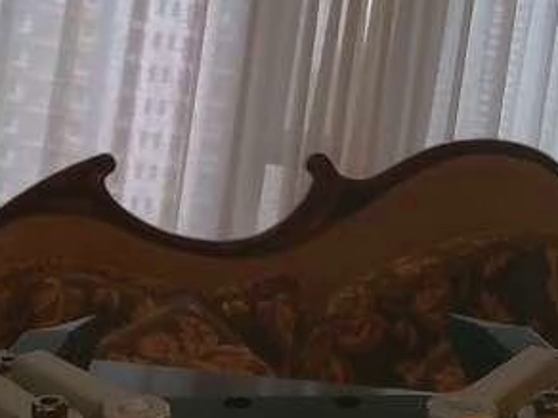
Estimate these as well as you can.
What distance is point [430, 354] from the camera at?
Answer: Close to 171.2cm.
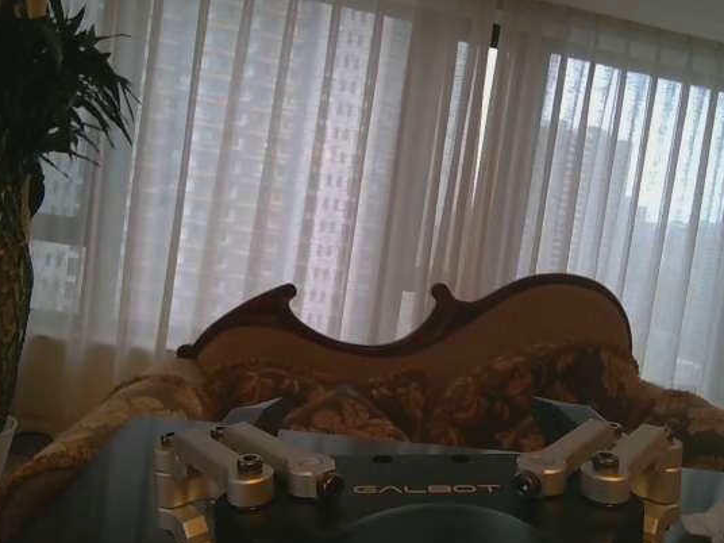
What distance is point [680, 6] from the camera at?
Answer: Close to 215.7cm.
